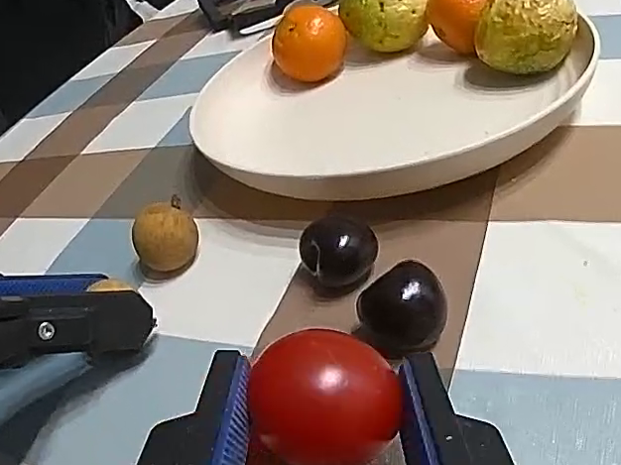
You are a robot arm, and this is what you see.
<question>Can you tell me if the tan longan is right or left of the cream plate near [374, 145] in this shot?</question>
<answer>left</answer>
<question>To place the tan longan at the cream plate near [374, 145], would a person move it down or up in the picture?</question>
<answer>up</answer>
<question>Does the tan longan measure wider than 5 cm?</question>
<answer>no</answer>
